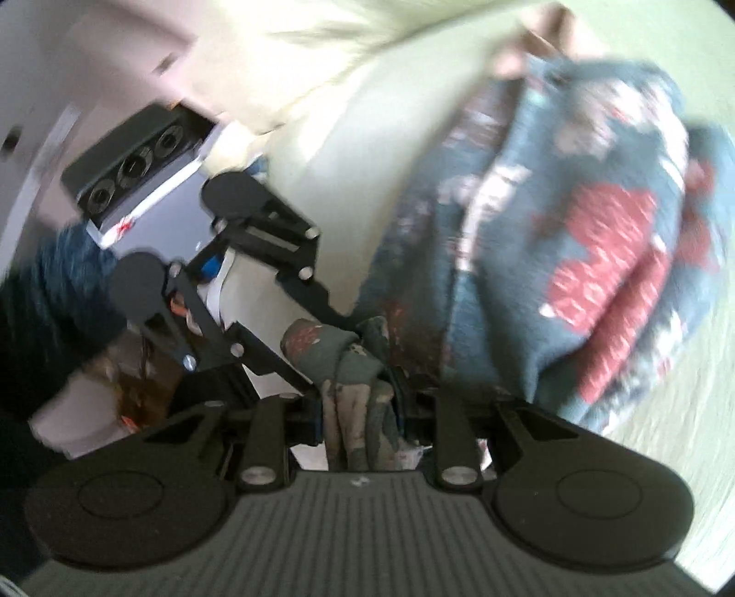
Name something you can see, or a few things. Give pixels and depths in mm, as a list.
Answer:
- paler cream cloth (294, 60): 646 mm

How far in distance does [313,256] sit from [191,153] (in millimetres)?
108

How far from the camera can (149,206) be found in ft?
0.609

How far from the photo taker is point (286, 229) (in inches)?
7.93

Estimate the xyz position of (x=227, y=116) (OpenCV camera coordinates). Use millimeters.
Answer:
(-522, -705, 1143)

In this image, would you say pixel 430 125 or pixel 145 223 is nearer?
pixel 145 223

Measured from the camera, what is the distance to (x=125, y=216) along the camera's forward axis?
0.172 metres

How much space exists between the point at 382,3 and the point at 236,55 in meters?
0.521

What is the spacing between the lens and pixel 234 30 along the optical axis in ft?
1.958

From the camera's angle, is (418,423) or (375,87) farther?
(375,87)

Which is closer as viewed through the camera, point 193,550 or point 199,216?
point 193,550

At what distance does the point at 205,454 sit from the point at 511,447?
0.066 m

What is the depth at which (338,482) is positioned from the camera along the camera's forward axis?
0.055 m

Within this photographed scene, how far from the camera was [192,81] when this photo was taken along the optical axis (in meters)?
0.969

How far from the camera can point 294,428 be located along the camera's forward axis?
3.60 inches

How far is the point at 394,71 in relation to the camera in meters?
0.455

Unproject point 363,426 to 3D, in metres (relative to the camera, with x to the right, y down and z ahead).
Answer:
(0.001, 0.041, 0.103)

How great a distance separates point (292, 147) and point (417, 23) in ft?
1.396
